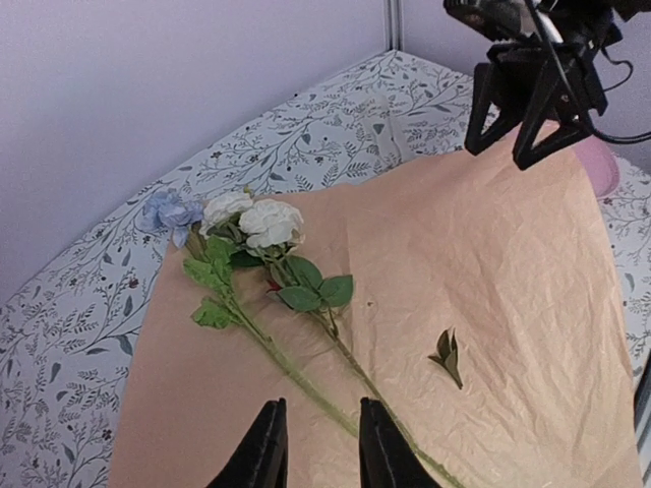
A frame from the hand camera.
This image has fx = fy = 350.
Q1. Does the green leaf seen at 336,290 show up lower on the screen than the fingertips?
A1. No.

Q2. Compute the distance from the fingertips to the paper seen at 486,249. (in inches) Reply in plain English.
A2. 10.9 inches.

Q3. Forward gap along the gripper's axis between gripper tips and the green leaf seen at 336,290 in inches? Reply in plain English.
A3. 9.4 inches or so.

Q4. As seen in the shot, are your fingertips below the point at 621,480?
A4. No.

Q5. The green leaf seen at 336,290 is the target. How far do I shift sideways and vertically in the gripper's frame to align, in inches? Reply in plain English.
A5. You'd move 0.5 inches right and 4.5 inches down.

